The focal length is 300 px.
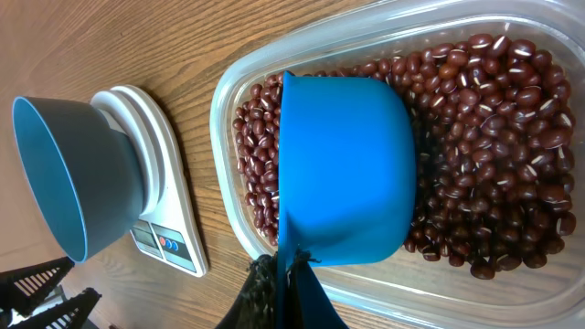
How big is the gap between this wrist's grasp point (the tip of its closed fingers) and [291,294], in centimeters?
2.4

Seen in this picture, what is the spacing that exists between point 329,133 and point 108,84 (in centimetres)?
38.6

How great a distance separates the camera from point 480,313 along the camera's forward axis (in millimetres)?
170

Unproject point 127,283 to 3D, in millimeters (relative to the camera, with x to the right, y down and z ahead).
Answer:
(-296, 219, 534)

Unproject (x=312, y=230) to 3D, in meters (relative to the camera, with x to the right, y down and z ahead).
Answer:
(0.007, 0.022, 0.096)

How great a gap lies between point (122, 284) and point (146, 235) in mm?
255

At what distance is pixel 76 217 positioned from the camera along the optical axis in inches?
13.67

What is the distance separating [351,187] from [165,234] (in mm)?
308

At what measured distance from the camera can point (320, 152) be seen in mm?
98

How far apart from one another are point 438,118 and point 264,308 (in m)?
0.098

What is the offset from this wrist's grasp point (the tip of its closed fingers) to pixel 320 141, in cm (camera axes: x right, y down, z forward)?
(1.0, -4.2, 0.4)

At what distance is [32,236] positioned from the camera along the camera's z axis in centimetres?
92.7

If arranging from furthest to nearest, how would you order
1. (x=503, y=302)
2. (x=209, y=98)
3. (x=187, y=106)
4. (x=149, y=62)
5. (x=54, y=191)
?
(x=54, y=191), (x=149, y=62), (x=187, y=106), (x=209, y=98), (x=503, y=302)

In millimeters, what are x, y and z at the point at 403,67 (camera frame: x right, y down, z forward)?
(45, -38, 117)

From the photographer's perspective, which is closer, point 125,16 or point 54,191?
point 125,16

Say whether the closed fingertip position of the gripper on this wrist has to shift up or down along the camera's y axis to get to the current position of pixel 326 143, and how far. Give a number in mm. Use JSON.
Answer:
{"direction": "up", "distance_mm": 41}

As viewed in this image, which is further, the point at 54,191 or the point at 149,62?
the point at 54,191

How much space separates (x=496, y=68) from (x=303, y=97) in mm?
67

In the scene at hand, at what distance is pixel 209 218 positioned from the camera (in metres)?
0.316

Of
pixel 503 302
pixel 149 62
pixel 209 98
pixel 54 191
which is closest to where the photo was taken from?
pixel 503 302

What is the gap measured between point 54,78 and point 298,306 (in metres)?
0.614

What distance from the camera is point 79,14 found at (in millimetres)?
380

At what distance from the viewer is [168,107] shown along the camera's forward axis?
0.309 meters

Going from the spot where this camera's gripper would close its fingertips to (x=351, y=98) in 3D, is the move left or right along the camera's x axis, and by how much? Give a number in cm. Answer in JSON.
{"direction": "right", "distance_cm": 2.2}

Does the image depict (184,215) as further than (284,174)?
Yes

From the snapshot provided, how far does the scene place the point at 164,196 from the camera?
0.317 meters

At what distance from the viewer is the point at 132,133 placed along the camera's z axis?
287 millimetres
